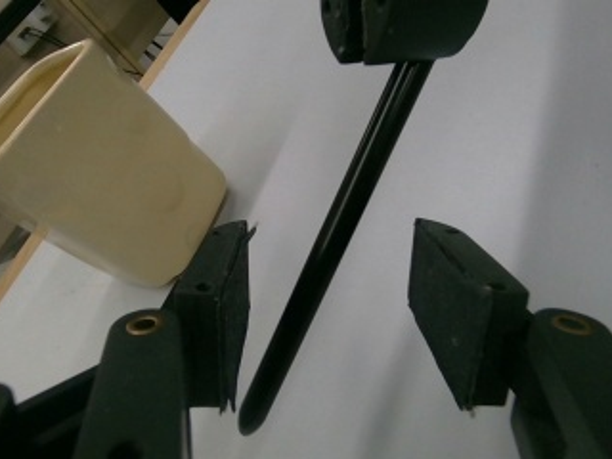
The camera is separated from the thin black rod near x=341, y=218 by 9.9 centimeters.
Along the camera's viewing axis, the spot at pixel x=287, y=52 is 31.9 centimeters out.
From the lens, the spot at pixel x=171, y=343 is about 6.3 centimeters away.
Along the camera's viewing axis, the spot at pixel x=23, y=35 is 117.1 centimeters out.
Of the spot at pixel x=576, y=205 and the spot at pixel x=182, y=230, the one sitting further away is the spot at pixel x=182, y=230.
